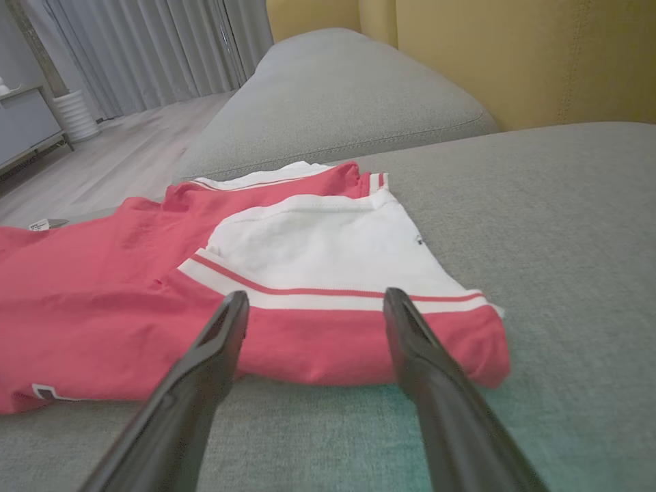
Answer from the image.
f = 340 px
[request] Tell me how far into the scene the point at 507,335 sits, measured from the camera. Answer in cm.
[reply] 14.8 cm.
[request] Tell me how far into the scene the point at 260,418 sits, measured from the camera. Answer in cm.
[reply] 13.3 cm.
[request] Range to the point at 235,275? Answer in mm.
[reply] 182 mm.
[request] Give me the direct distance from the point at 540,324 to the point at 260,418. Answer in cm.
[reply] 12.9 cm.
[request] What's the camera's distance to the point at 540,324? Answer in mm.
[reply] 151 mm.
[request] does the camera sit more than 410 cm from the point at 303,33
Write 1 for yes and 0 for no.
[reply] 0
